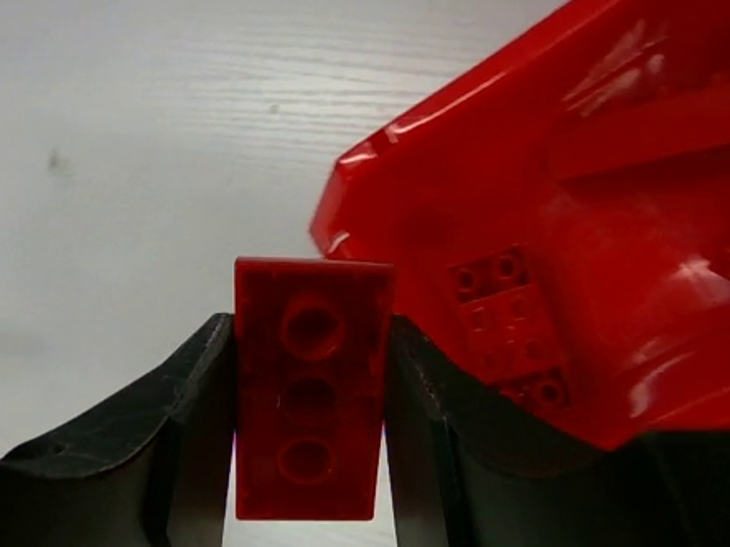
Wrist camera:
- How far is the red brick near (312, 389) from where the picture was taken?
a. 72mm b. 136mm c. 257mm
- b
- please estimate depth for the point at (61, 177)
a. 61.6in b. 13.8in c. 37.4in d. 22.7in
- b
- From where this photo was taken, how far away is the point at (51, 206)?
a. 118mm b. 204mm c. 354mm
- c
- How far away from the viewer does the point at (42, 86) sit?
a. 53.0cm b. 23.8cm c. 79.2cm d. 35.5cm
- d
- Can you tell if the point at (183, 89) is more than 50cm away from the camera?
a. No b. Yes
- a
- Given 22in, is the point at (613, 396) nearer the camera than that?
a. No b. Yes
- b
